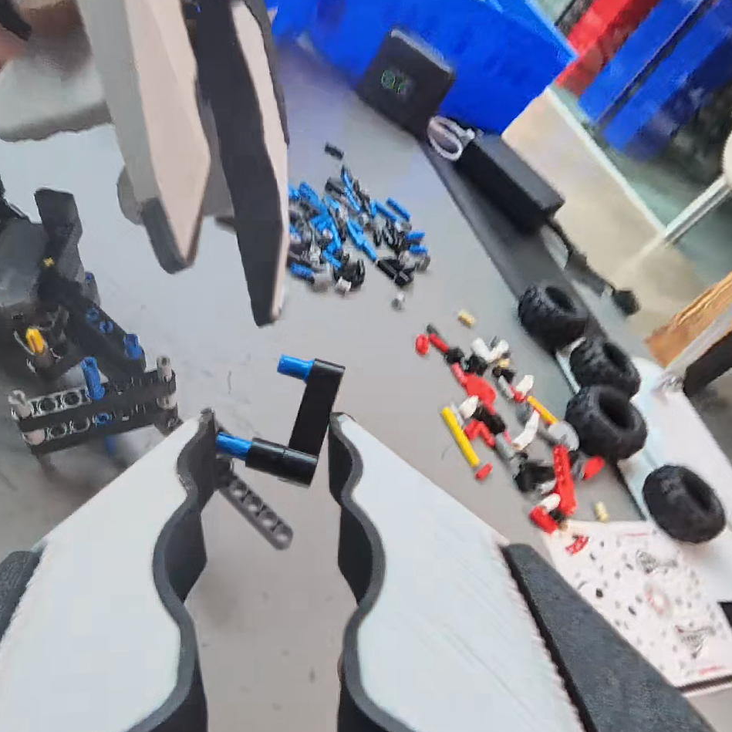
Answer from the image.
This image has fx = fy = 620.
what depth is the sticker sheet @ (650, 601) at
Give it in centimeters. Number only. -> 37.8
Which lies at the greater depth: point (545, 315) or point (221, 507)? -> point (545, 315)
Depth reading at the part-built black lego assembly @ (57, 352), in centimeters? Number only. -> 22.5
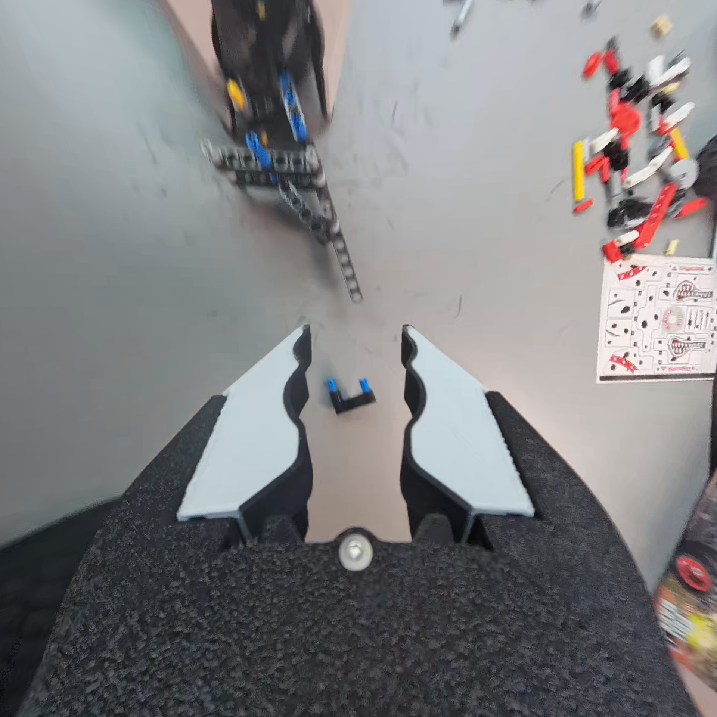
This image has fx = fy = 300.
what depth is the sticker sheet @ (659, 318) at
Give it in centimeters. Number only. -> 26.0
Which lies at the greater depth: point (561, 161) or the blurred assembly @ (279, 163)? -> point (561, 161)
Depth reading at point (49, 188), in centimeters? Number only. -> 16.0
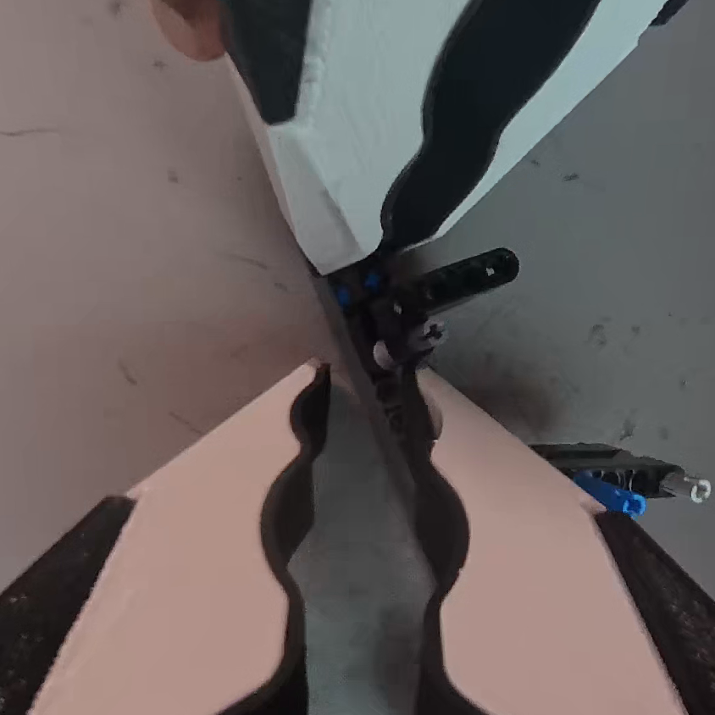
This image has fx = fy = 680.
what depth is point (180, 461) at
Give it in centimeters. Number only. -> 10.3
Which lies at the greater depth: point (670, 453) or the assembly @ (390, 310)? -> point (670, 453)
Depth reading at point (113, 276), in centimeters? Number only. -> 14.6
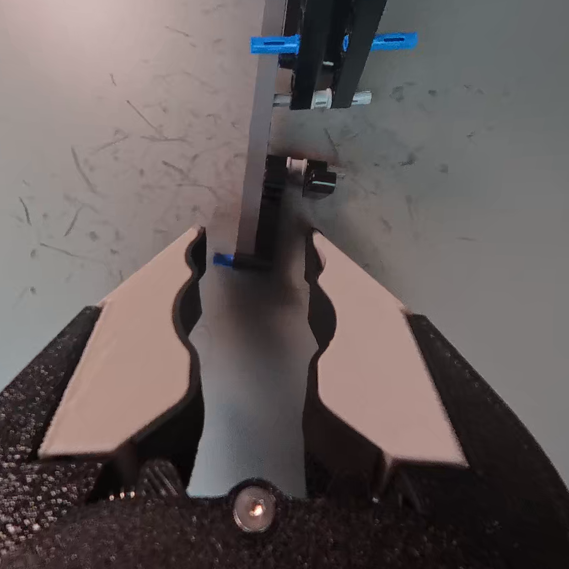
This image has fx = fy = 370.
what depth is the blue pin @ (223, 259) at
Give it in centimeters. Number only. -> 15.4
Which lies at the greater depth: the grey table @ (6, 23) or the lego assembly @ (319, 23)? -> grey table
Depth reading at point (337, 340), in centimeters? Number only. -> 8.7
